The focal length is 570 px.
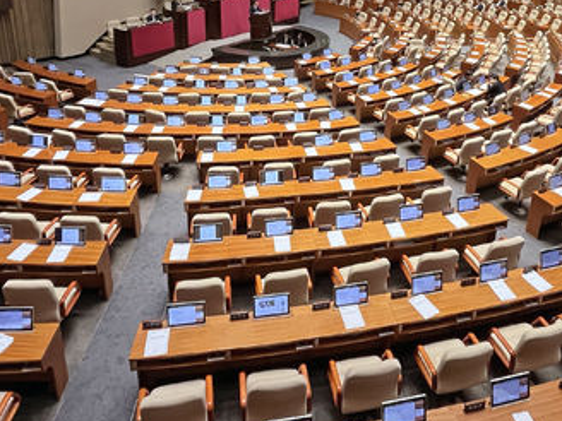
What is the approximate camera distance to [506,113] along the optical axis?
40.7 feet

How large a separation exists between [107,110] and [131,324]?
6230mm

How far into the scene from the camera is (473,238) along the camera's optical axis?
7601mm

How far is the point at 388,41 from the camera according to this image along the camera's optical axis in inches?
706

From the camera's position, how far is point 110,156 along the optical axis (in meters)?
9.80

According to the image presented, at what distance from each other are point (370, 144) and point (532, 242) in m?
3.26

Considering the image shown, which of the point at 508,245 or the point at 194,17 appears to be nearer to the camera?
the point at 508,245

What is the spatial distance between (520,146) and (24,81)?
468 inches

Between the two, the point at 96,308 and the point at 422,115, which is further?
the point at 422,115

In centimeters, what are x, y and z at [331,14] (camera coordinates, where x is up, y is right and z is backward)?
(880, 230, -2483)

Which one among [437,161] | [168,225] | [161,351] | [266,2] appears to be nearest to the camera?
[161,351]

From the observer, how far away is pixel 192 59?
18.8m

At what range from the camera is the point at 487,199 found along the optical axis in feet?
31.8

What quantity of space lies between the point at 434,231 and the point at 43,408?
467cm

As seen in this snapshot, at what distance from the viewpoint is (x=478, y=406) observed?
4674mm

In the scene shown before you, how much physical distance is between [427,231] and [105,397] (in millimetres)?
4069

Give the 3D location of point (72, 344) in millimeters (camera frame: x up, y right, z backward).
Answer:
(-1447, -2254, -6675)

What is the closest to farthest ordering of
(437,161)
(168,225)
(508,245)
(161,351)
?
(161,351), (508,245), (168,225), (437,161)

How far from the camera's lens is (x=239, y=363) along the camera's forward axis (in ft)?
18.6

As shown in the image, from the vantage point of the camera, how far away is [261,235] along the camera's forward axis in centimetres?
726

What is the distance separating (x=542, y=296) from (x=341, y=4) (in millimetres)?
20725

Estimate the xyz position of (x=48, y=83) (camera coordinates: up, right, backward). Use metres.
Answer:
(3.15, -5.60, -14.25)

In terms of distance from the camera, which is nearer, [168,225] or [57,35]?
[168,225]
